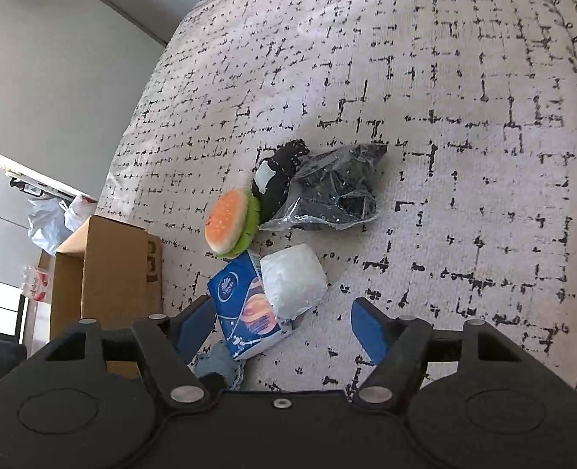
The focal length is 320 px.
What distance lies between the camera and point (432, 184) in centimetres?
19.6

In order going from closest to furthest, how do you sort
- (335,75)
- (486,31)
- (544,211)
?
(544,211) < (486,31) < (335,75)

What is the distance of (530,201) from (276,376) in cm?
21.2

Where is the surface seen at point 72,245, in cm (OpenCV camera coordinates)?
(-28.2, 1.7, 35.1)

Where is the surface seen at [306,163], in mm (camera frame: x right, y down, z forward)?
(13, -53, 237)

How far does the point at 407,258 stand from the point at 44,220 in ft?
5.588

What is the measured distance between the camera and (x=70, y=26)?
1022 millimetres

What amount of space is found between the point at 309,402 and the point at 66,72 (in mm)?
1662

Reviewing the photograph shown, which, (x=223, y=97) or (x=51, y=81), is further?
(x=51, y=81)

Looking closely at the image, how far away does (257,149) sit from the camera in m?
0.300

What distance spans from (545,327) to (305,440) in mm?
170

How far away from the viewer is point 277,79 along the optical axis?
322mm

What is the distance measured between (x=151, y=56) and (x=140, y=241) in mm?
1582

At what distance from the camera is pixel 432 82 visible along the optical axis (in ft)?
0.689

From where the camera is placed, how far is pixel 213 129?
1.201ft

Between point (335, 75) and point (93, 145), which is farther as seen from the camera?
point (93, 145)

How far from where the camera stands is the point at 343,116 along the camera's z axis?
0.251 meters

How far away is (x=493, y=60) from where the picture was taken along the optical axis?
18.4cm

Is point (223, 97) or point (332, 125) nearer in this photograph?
point (332, 125)

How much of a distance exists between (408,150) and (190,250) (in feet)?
0.770

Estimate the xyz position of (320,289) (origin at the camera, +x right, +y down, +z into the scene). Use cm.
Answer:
(2.1, 3.5, 20.3)

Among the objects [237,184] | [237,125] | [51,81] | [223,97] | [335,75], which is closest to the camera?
[335,75]

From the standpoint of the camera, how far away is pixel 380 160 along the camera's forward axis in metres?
0.221
